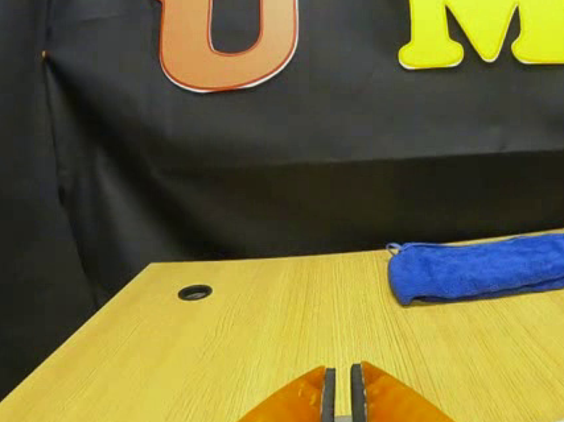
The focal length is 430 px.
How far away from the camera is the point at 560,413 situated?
25.5 cm

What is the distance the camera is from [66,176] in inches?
30.00

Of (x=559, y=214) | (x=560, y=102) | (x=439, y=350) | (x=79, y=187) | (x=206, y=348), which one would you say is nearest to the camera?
(x=439, y=350)

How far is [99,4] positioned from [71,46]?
0.111 metres

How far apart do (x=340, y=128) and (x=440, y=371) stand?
451 millimetres

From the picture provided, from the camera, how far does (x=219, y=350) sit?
1.455ft

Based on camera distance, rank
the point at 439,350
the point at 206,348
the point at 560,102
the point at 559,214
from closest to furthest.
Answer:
the point at 439,350, the point at 206,348, the point at 560,102, the point at 559,214

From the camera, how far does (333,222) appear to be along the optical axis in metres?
0.706

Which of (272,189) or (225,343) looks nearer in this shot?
(225,343)

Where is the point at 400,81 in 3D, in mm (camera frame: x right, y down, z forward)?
(187, -238, 630)

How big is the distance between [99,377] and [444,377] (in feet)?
1.138

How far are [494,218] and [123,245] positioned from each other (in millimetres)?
694

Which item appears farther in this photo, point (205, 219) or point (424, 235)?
point (205, 219)

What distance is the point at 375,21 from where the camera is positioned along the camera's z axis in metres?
0.622

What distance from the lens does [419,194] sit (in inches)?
25.97

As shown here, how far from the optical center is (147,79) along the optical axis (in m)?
0.720

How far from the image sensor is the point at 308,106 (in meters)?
0.669

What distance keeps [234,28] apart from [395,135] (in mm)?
355

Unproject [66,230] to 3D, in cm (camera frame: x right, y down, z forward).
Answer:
(-43.7, 4.7, 77.6)

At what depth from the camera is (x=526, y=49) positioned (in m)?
0.559

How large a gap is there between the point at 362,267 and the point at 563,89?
474 millimetres

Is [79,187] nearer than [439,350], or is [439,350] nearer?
[439,350]

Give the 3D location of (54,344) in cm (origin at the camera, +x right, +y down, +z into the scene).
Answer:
(-46.5, 30.4, 72.5)
